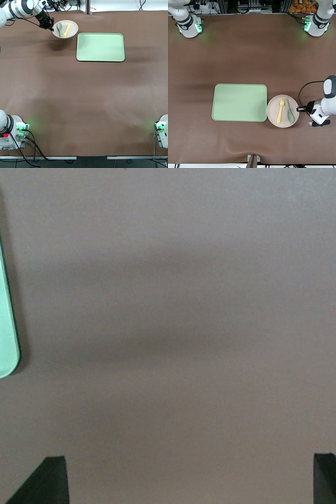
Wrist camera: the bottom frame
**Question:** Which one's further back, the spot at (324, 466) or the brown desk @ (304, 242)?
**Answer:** the brown desk @ (304, 242)

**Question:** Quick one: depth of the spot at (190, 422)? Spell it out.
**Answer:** fifty-eight centimetres

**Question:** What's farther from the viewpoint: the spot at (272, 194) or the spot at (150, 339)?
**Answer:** the spot at (150, 339)

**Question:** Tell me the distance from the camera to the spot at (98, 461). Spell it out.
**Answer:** sixty-two centimetres

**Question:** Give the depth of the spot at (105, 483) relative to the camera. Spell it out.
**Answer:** sixty-three centimetres

